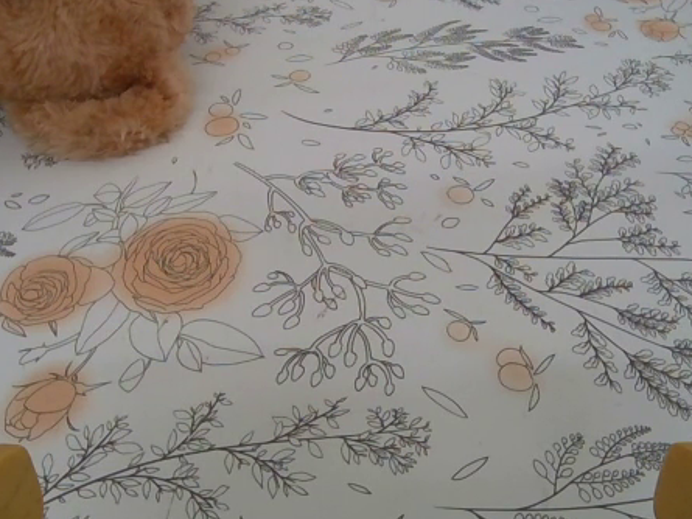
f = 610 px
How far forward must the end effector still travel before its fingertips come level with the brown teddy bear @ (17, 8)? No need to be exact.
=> about 5 inches
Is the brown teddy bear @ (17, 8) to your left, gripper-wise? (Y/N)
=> Y
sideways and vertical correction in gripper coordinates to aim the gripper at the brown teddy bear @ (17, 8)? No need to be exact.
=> 4 inches to the left; 2 inches up
